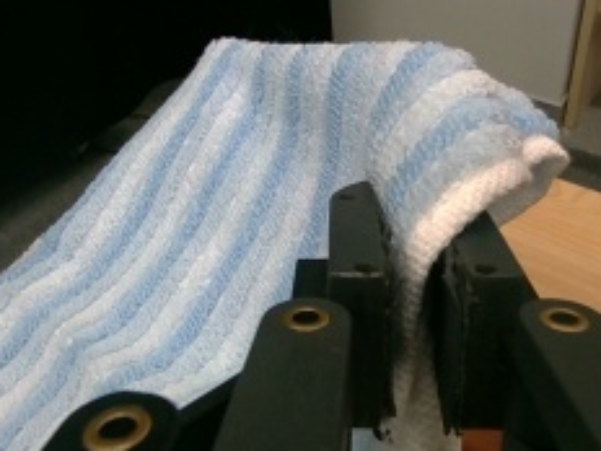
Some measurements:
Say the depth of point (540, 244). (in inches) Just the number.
14.7
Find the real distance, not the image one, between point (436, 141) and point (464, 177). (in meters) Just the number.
0.009
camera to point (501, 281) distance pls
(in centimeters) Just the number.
7.3
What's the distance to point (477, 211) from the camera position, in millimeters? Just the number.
88
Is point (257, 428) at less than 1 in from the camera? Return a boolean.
False
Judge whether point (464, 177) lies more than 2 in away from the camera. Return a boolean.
True
